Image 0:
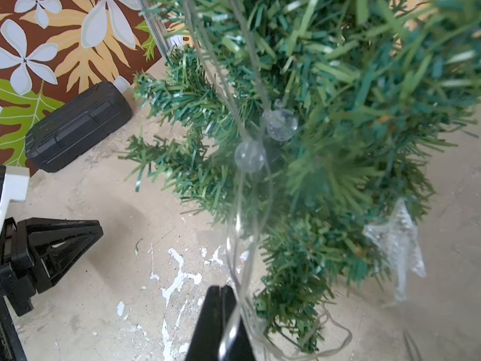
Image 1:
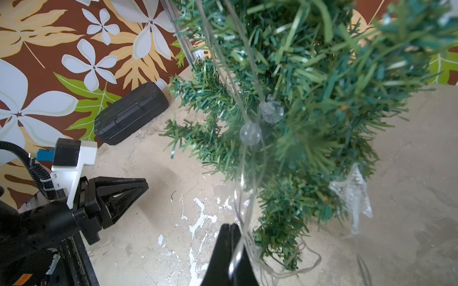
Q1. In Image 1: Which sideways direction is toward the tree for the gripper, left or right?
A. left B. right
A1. B

